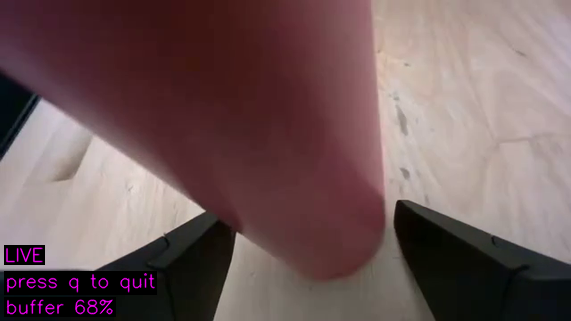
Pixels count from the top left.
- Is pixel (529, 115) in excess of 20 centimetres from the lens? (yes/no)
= no
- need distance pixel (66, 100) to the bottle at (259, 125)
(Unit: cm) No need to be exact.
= 3
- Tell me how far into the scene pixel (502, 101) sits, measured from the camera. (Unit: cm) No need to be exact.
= 13
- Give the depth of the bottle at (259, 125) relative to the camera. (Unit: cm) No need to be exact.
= 5
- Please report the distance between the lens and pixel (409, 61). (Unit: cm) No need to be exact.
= 15
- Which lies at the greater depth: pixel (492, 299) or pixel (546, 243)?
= pixel (546, 243)
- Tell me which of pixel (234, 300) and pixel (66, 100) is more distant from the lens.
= pixel (234, 300)
